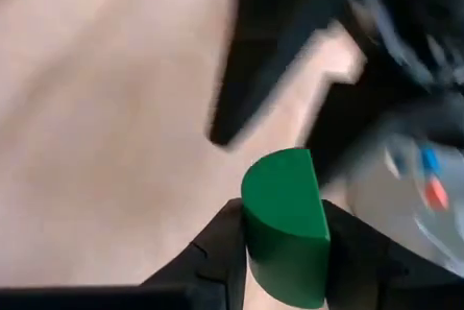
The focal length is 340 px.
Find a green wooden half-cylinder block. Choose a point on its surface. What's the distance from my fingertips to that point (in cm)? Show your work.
Where the fingertips would meet: pixel (278, 212), depth ≈ 10.9 cm
Green wooden half-cylinder block: pixel (284, 214), depth ≈ 8.6 cm
Forward = object depth - fingertip depth = 8.6 - 10.9 = -2.3 cm
Right of the fingertips ≈ -0.1 cm
Down from the fingertips ≈ -0.3 cm
Distance = √(forward² + right² + down²) = √((-2.3)² + (-0.1)² + (-0.3)²) = 2.3 cm
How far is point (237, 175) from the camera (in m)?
0.27
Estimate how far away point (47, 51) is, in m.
0.20
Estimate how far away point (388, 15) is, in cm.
13.5
